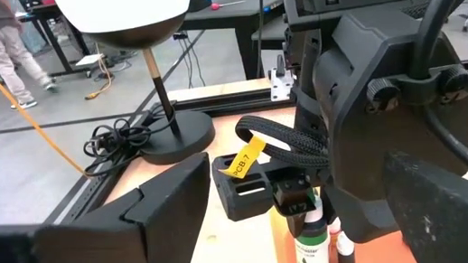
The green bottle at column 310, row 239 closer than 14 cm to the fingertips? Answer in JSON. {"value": false}
